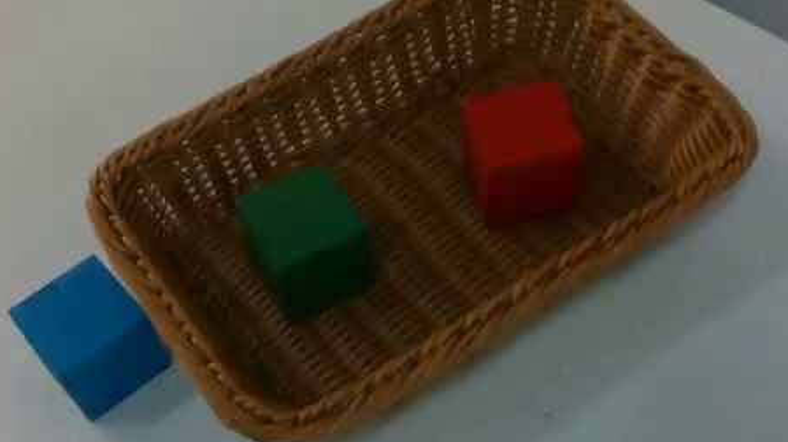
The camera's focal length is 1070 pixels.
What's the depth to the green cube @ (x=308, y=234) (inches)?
19.8 inches
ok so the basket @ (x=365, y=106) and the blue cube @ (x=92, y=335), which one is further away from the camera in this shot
the basket
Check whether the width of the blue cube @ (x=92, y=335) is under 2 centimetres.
nope
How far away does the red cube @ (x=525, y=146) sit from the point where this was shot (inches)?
20.5 inches
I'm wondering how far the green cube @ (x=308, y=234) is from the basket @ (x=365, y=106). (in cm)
12.0 centimetres
